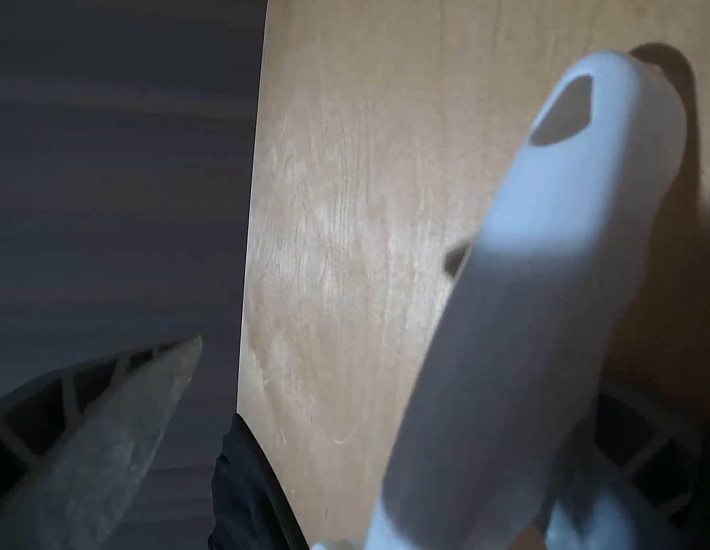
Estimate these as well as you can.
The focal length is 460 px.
### I need to know which of the point at 338,11 and the point at 684,434 is farther from the camera.
point at 338,11

### If you measured straight from the point at 414,495 to the point at 386,323 with a ruler, what would you get (centimetres)?
10.5

### Tell me the distance from the viewpoint to the point at 97,297. Use centimetres.
100.6

